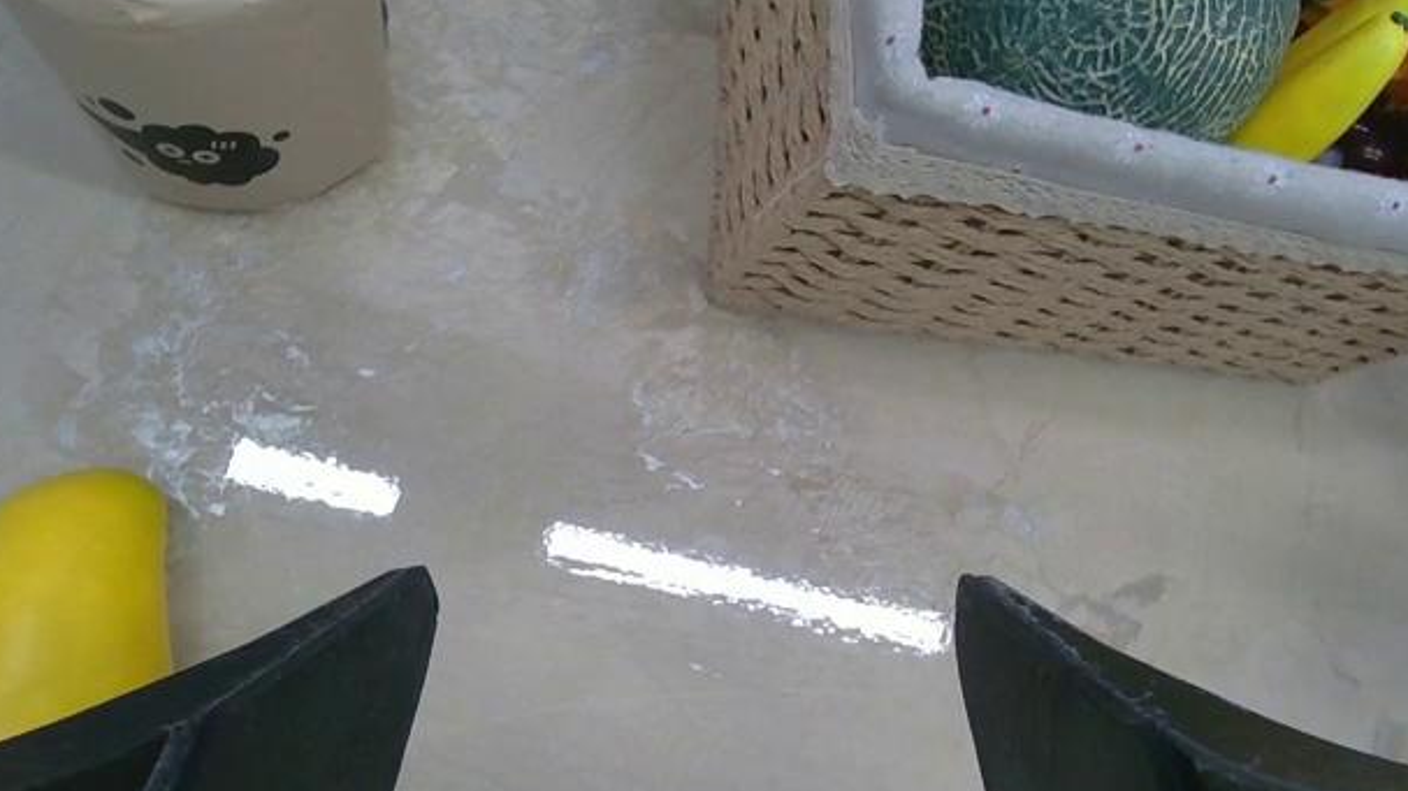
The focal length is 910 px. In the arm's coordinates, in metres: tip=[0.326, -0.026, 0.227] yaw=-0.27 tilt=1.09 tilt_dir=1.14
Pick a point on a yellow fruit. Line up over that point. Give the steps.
Yellow fruit: pixel (1316, 100)
Where the gripper would land: (549, 629)
Gap right in the image ≈ 0.202 m
Gap up in the image ≈ 0.155 m
Image right, in the arm's axes = (cos(yaw), sin(yaw)) = (cos(-0.27), sin(-0.27)) = (0.964, -0.267)
Image up, in the arm's axes = (-sin(yaw), cos(yaw)) = (0.267, 0.964)
Move = gap right × image right + gap up × image up = 0.202 × (0.964, -0.267) + 0.155 × (0.267, 0.964) = (0.236, 0.095) m
Goal = tip + move = (0.326, -0.026) + (0.236, 0.095) = (0.562, 0.069) m
Length of the move = √(0.236² + 0.095²) = 0.254 m
Lined up before the move (within 0.02 m)? 0.254 ≥ 0.02, so no
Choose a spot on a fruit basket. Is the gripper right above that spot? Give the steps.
Fruit basket: pixel (894, 196)
Where the gripper would land: (549, 629)
Gap right in the image ≈ 0.089 m
Gap up in the image ≈ 0.133 m
Image right, in the arm's axes = (cos(yaw), sin(yaw)) = (cos(-0.27), sin(-0.27)) = (0.964, -0.267)
Image up, in the arm's axes = (-sin(yaw), cos(yaw)) = (0.267, 0.964)
Move = gap right × image right + gap up × image up = 0.089 × (0.964, -0.267) + 0.133 × (0.267, 0.964) = (0.121, 0.104) m
Goal = tip + move = (0.326, -0.026) + (0.121, 0.104) = (0.447, 0.078) m
Length of the move = √(0.121² + 0.104²) = 0.160 m
Lined up (within 0.02 m)? 0.160 ≥ 0.02, so no
